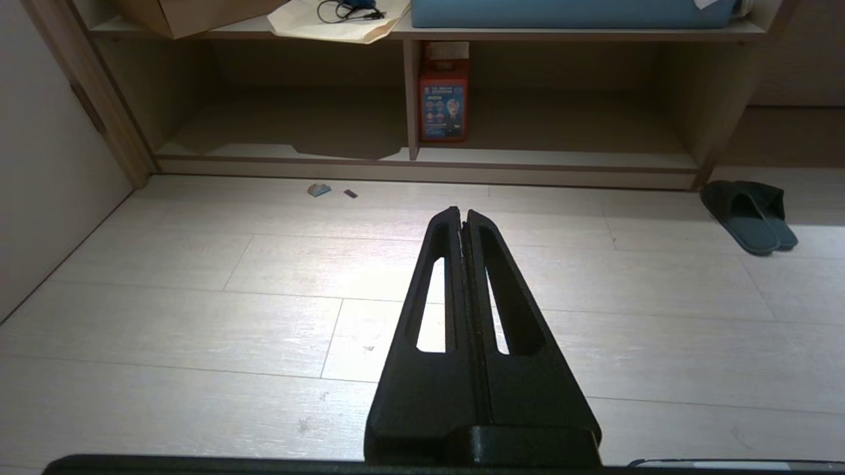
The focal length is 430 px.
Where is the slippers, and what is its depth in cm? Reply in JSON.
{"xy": [749, 208], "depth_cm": 110.1}
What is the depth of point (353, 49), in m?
1.504
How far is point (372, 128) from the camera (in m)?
1.368
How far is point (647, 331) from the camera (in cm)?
88.8
